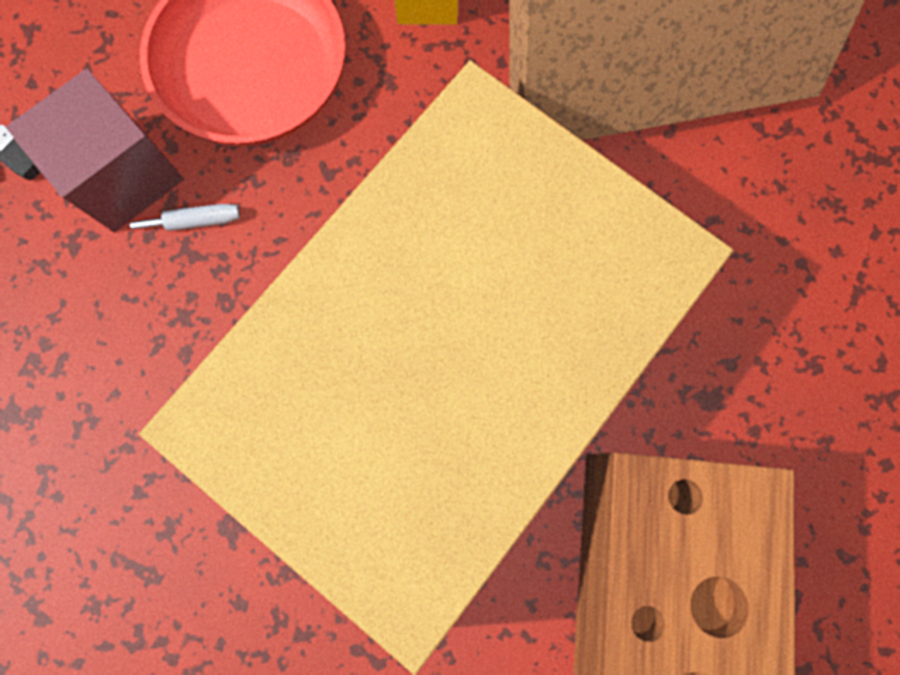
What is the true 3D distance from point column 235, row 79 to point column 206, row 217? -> 82 mm
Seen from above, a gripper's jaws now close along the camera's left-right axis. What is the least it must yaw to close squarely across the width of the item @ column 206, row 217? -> 81°
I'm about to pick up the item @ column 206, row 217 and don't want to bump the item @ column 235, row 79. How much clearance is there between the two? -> 30 mm
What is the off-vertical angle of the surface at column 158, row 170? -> 0°
